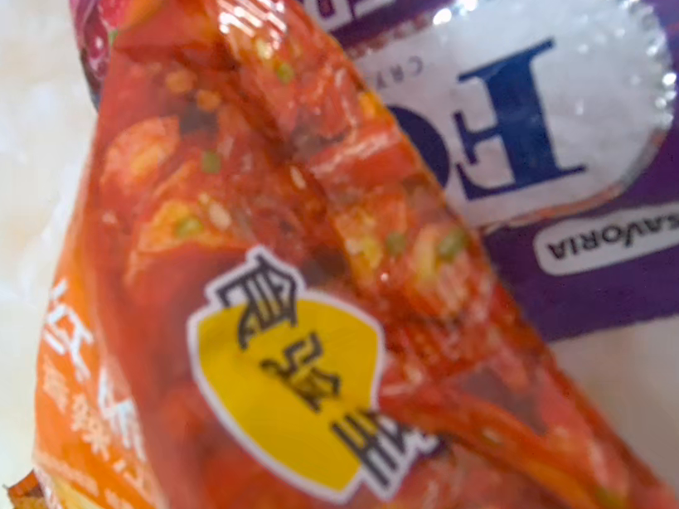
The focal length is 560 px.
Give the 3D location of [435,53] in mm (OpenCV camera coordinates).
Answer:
(14, -29, 87)

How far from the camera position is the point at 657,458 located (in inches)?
4.11

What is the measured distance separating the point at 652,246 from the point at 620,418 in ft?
0.10

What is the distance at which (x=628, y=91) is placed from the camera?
82 millimetres

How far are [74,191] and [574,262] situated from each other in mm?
126

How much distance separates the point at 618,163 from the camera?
8.6 cm

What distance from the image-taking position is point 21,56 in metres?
0.15

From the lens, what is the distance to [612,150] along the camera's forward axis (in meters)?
0.09

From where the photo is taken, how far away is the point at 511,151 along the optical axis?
0.09 m

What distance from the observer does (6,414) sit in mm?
170

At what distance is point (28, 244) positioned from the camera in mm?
158

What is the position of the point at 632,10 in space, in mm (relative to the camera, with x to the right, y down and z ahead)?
(40, -31, 79)

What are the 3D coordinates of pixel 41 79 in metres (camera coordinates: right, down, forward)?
(-0.084, -0.046, 0.149)

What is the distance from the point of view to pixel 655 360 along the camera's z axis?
10.3 centimetres

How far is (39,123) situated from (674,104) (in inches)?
5.92
